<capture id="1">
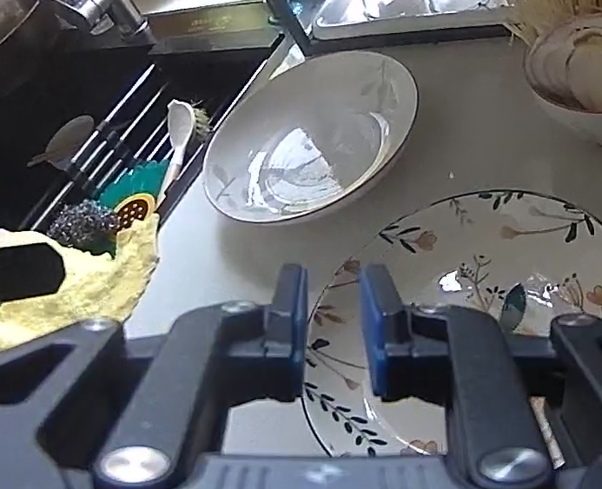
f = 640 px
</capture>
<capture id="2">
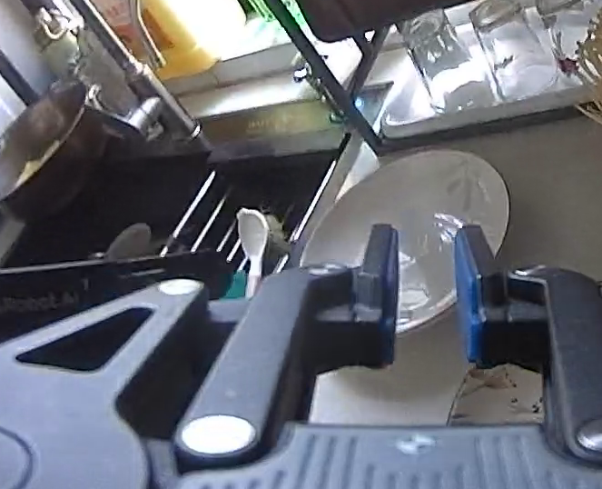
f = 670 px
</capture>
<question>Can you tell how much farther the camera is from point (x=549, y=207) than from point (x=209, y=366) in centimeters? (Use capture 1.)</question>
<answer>26.2</answer>
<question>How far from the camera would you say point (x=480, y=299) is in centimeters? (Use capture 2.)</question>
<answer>10.0</answer>
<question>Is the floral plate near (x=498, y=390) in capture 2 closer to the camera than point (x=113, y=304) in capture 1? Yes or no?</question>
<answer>yes</answer>
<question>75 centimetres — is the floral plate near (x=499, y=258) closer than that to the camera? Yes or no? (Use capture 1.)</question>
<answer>yes</answer>
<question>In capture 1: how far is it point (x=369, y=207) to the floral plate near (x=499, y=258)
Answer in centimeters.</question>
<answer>12.2</answer>
